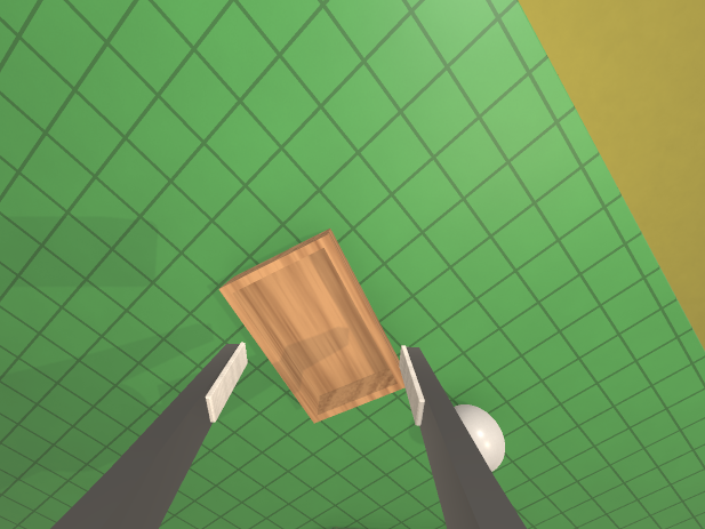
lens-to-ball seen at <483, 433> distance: 16.2 cm
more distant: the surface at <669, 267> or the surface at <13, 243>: the surface at <669, 267>
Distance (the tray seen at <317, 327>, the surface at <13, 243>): 18.8 cm
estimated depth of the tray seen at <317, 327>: 16.8 cm
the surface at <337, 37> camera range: 12.5 cm
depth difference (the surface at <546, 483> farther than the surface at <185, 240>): 7.0 cm
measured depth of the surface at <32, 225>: 14.7 cm
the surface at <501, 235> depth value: 15.6 cm
